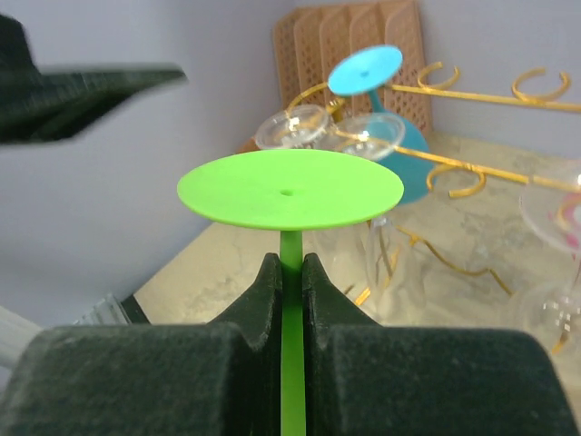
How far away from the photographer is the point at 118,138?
0.70 metres

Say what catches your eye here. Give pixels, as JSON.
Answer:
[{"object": "blue glass", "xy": [365, 69]}]

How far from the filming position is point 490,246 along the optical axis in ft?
1.80

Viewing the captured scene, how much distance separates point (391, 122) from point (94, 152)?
61.8 cm

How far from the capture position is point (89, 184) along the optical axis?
2.274 ft

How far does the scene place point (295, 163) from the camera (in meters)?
0.14

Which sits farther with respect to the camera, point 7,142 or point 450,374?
point 7,142

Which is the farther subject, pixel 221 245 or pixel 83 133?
pixel 221 245

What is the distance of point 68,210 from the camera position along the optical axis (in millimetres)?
686

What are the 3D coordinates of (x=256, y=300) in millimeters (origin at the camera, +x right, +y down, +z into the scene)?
(-11, 20, 94)

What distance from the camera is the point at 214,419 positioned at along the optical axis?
0.106 feet

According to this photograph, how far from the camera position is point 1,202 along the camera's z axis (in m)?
0.61

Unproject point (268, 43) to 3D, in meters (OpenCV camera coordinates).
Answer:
(-0.066, -0.417, 0.824)

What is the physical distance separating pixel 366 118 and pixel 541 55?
0.43 meters

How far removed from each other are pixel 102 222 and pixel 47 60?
0.31m

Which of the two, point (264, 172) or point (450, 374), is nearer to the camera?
point (450, 374)

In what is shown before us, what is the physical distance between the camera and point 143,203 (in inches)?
30.52

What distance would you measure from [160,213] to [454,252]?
61.4 cm
